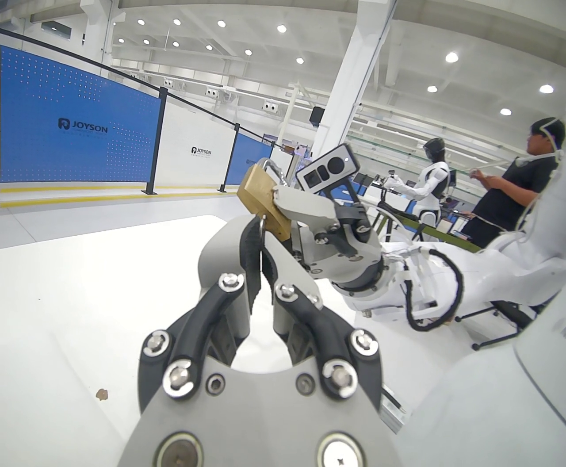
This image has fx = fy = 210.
**How far back from the lens is pixel (124, 238) (feet)?**
1.6 ft.

**camera to pixel (63, 73) longer than camera to pixel (441, 178)? True or false?**
False.

**I'm trying to figure out if pixel (265, 314) or pixel (68, 232) is closer to the camera. Which?**
Pixel (265, 314).

**What distance is pixel (231, 142) from the camera at (feet)?**
11.3 ft.

**Tell me how far into the scene pixel (61, 323) sits, measured from the camera. (in feet)**
0.9 ft.

**How far off is pixel (231, 142) from pixel (265, 314) (feet)?**
11.5 ft.

